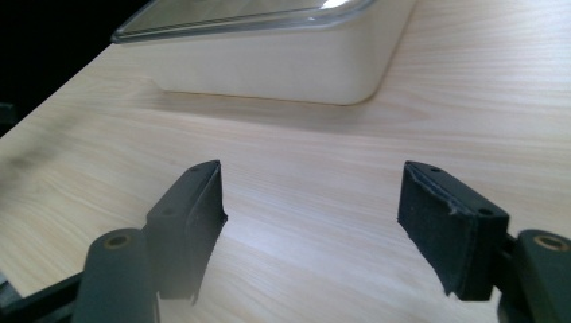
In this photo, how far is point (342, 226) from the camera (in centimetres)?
17.8

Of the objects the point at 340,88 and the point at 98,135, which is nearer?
the point at 340,88

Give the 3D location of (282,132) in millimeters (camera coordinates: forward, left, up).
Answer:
(249, 2, 24)

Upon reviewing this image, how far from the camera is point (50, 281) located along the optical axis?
0.232 m

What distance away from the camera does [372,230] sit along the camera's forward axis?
17.1cm

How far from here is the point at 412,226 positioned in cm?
9.5

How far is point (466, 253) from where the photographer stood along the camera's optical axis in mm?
70

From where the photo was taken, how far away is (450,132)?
0.195 meters

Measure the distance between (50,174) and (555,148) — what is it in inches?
18.42

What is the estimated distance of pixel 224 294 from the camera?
177 millimetres

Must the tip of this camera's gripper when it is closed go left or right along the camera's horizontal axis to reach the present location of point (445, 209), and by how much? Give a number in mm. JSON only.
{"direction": "right", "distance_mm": 33}

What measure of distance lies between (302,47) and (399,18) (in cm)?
10.6

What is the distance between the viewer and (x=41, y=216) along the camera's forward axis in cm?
29.6

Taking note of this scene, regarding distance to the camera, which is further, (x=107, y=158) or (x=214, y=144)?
(x=107, y=158)

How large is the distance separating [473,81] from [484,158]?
0.074 meters

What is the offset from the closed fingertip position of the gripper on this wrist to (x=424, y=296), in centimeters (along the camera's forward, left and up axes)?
(2.9, -5.9, -6.0)

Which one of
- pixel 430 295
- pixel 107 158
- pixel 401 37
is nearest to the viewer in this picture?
pixel 430 295

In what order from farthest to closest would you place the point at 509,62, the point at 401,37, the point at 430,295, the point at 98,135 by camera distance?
the point at 98,135, the point at 401,37, the point at 509,62, the point at 430,295

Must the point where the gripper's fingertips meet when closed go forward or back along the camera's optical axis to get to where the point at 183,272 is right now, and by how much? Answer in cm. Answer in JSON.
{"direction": "back", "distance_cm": 4.2}

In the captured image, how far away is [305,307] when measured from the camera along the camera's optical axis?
15.6 centimetres

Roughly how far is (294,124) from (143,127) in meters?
0.190

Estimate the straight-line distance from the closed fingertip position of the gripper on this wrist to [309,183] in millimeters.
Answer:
95

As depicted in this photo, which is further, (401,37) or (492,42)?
(401,37)

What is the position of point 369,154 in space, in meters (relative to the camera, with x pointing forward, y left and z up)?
(0.206, -0.059, 0.005)

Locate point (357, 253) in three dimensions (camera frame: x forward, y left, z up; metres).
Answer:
(0.165, -0.041, -0.052)

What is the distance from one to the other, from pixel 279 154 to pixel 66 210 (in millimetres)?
224

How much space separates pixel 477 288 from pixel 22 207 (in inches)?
16.46
